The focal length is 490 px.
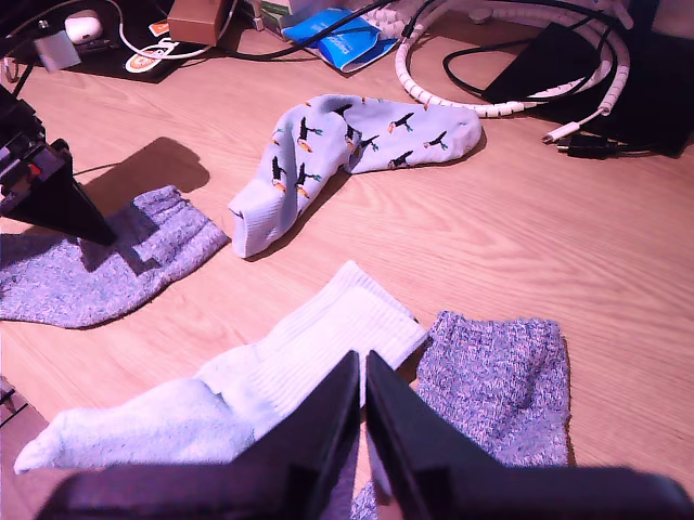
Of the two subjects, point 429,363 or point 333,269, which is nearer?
point 429,363

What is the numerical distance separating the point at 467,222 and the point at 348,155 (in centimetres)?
12.1

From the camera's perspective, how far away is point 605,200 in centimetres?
38.5

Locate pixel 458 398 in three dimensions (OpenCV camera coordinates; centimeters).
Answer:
(6.2, 8.1, 29.2)

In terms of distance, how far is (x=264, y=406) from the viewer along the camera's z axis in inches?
11.94

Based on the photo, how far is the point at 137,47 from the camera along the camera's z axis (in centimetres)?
61.2

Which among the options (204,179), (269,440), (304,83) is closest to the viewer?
(269,440)

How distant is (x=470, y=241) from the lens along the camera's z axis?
0.38m

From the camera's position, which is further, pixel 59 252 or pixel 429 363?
pixel 59 252

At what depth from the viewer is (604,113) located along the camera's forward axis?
0.43 m

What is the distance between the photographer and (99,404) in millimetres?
330

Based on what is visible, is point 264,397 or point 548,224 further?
point 548,224

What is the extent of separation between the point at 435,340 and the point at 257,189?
18.6 cm

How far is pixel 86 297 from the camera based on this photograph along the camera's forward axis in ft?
1.24

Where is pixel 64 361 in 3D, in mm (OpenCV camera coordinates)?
(-209, 71, 356)

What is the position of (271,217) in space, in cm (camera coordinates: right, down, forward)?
(-6.4, -3.5, 37.9)

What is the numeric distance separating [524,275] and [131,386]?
283mm

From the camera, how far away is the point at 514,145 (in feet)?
1.44

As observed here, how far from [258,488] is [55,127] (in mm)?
620

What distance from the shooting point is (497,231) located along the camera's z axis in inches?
14.95

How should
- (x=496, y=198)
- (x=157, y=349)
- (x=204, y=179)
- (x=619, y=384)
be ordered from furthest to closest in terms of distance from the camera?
(x=204, y=179) → (x=496, y=198) → (x=157, y=349) → (x=619, y=384)

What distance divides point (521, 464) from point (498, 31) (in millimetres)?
486

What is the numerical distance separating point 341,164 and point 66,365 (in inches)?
10.35
